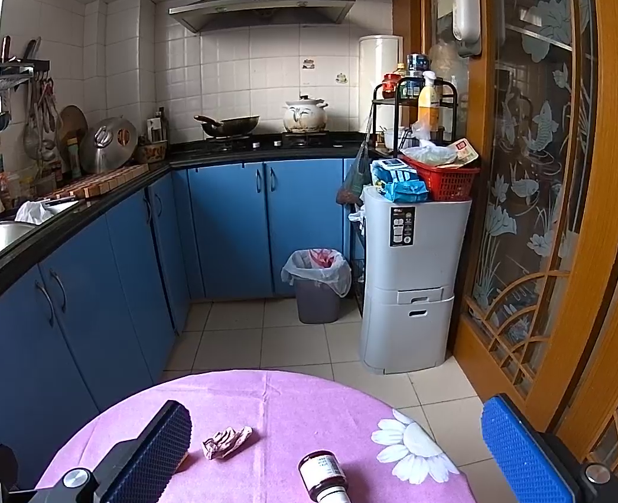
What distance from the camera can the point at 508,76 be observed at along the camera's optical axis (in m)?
0.933

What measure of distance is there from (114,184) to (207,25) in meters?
1.299

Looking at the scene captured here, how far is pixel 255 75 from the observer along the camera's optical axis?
6.391 feet

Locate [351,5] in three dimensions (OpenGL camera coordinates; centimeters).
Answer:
(17.7, 120.4, -145.8)

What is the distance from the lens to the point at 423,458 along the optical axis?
1.185 feet

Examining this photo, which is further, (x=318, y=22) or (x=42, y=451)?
(x=318, y=22)

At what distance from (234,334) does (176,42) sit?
1.722 m

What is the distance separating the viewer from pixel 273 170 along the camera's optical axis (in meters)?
1.656

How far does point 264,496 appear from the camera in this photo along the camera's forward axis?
32.9 centimetres

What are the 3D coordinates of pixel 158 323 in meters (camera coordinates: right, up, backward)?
(-0.614, -0.277, -1.363)

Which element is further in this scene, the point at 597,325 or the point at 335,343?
the point at 335,343

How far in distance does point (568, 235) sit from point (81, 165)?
193.6 centimetres

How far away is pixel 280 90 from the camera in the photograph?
199.3 cm

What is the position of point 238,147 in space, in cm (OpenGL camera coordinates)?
(-35.7, 53.3, -177.1)

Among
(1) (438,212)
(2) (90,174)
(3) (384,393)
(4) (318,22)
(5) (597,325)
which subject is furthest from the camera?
(4) (318,22)

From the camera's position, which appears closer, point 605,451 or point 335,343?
point 605,451

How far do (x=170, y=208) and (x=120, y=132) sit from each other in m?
0.465

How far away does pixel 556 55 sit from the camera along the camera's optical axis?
678 millimetres

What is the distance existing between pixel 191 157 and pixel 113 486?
5.875ft

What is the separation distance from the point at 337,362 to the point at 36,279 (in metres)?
1.157

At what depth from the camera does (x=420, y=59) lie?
3.819 ft

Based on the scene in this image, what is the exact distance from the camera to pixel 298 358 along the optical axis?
1.473m

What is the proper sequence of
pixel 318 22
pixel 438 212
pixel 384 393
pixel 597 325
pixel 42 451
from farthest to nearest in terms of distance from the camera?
pixel 318 22
pixel 384 393
pixel 438 212
pixel 597 325
pixel 42 451
